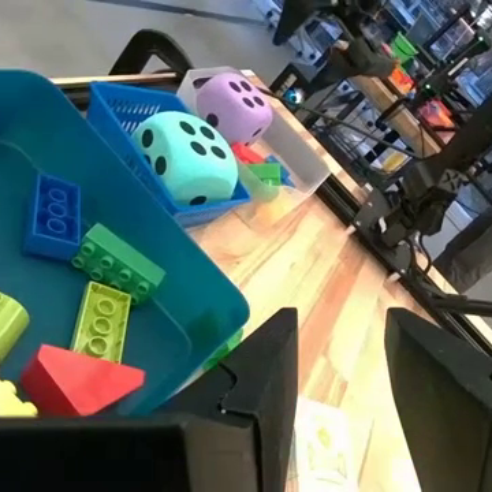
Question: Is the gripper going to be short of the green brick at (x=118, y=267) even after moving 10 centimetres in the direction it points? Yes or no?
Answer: yes

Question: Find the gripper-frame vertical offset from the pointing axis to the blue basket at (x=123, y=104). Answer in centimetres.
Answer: 4.2 centimetres up

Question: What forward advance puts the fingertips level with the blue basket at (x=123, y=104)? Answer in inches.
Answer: 14.2 inches

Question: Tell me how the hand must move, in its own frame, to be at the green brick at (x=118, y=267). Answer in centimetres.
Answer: 15.3 centimetres to the left, 6.9 centimetres down, 20.9 centimetres forward

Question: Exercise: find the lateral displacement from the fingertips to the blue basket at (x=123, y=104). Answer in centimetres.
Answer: 19.3 centimetres to the left

